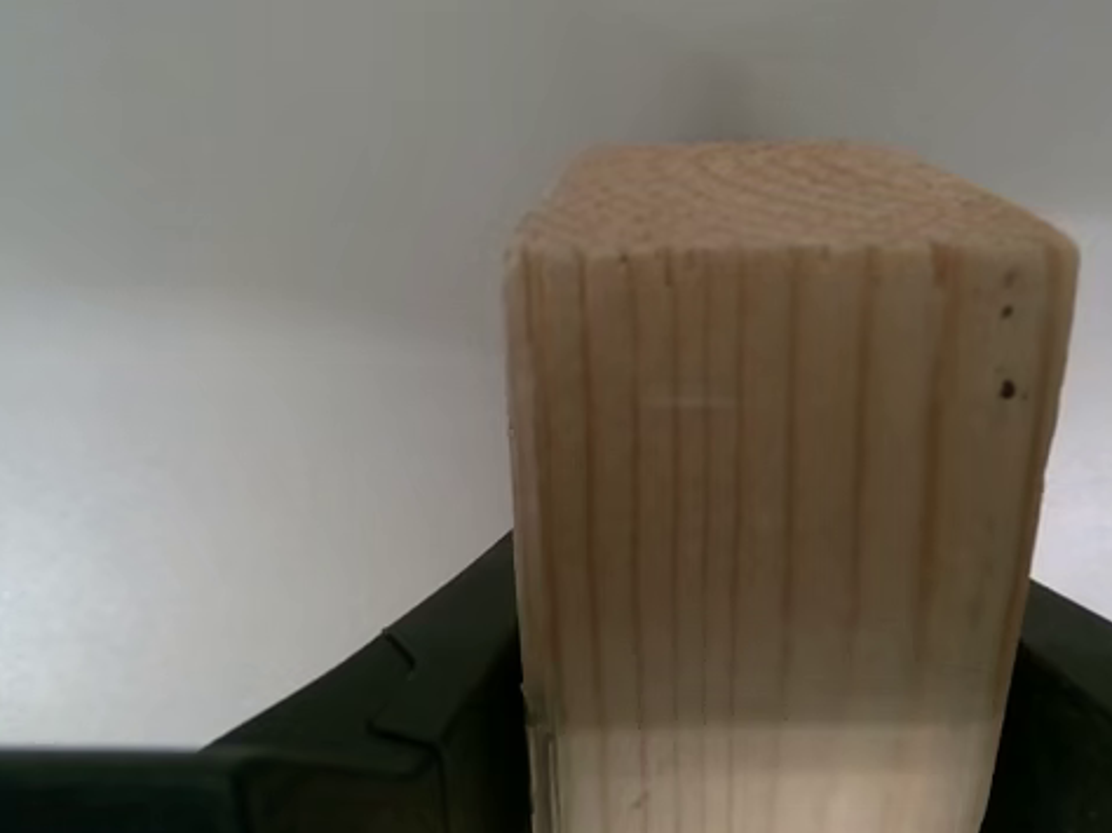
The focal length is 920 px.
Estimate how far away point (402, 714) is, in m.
0.061
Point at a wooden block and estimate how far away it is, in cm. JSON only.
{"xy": [787, 353], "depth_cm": 5.6}
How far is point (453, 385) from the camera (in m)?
0.141
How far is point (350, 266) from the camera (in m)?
0.135
